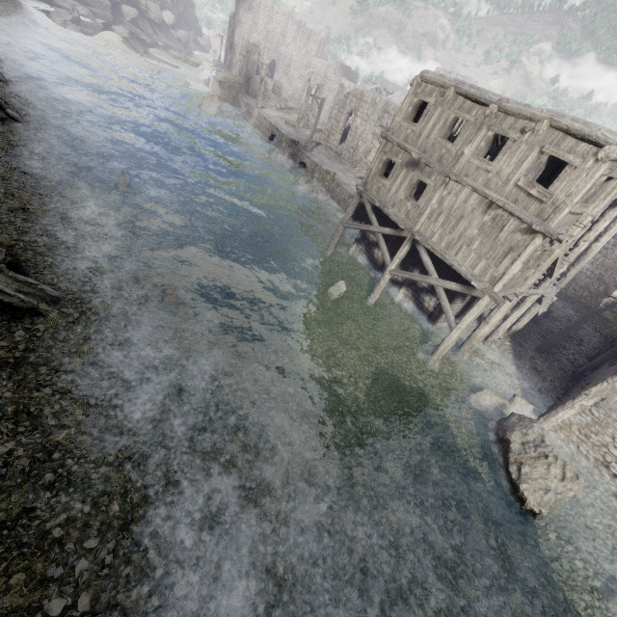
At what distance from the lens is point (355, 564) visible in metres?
7.71

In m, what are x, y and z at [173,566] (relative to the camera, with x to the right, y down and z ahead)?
(-2.80, 5.33, 6.37)

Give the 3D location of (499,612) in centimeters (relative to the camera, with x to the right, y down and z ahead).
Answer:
(494, 785, 796)

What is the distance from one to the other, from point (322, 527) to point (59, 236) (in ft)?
46.5

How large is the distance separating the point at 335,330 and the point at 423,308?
19.4ft

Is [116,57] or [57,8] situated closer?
[116,57]

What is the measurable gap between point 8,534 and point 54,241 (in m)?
10.4

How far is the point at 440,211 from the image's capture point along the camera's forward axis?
1388 cm

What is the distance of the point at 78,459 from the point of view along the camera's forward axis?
6.97m

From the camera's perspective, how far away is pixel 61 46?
35344mm

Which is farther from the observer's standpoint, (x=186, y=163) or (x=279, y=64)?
(x=279, y=64)

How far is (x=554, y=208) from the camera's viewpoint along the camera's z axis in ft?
34.8

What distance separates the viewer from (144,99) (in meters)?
33.3

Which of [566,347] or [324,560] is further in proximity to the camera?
[566,347]

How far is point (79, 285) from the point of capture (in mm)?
10914

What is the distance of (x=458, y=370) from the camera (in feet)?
49.6

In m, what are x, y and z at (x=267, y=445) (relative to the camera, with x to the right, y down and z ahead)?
(-1.23, 4.13, 9.27)

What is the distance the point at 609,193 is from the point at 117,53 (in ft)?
198

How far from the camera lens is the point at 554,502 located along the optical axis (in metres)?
9.98

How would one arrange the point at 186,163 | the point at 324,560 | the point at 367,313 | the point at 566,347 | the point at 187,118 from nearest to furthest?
the point at 324,560 → the point at 367,313 → the point at 566,347 → the point at 186,163 → the point at 187,118

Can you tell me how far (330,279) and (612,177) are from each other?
12228mm

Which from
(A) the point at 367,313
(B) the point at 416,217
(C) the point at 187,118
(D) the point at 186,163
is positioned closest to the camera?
(B) the point at 416,217

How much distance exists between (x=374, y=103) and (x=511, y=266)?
2669cm
